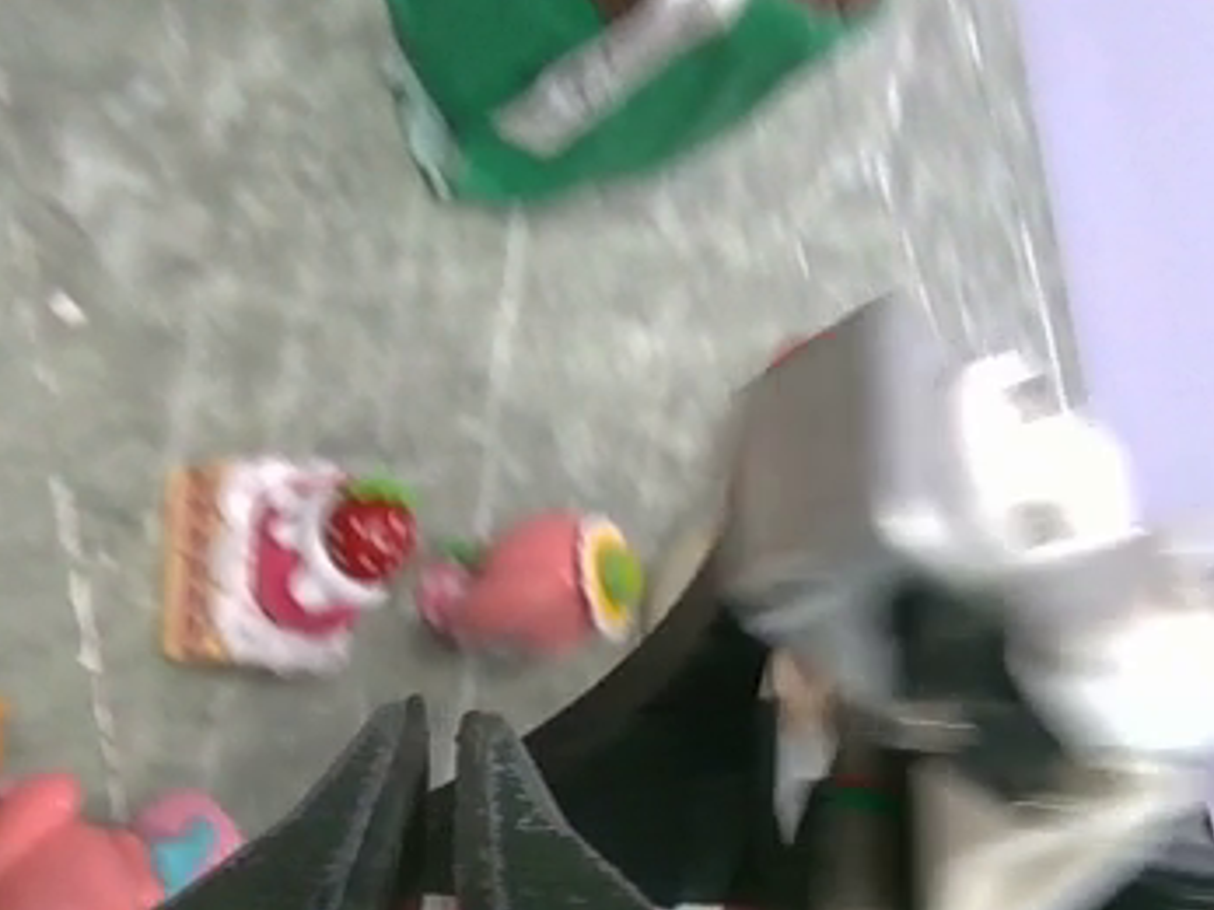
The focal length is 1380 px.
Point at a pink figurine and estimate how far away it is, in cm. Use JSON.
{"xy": [551, 582], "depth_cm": 35.9}
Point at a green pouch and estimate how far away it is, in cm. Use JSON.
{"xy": [537, 99], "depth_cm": 38.1}
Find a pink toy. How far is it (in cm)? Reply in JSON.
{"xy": [61, 880], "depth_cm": 27.9}
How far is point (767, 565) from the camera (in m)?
0.148
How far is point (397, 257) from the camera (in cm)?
40.6
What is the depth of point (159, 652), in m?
0.336
